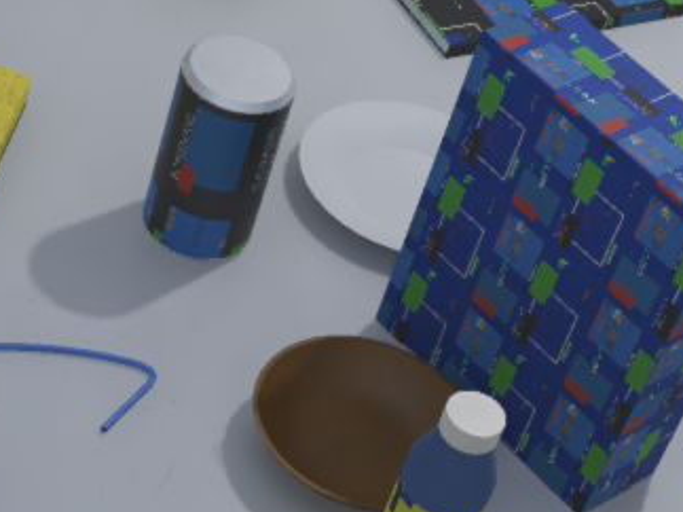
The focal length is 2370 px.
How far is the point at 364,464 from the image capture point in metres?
1.291

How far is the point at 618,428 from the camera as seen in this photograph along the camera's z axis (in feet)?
4.144

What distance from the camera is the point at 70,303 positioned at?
4.360 feet

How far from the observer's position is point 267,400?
1.289 metres

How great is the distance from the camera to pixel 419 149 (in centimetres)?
150.2

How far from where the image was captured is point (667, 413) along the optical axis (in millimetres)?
1293

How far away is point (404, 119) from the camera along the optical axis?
150.8cm

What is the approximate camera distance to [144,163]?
143.2cm

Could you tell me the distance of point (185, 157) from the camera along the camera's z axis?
1.333 meters
